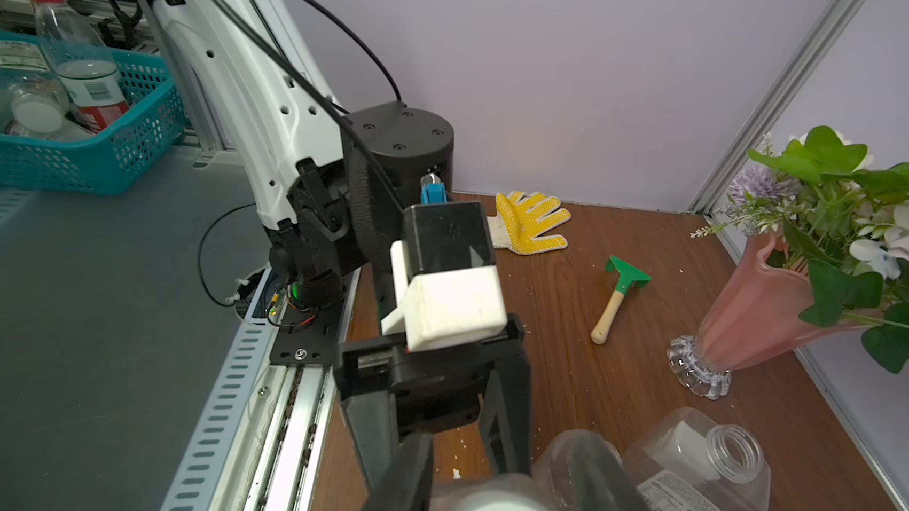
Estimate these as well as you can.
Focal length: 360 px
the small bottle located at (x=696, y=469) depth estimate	312mm
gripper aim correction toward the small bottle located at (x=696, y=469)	Right by 178mm, down by 209mm
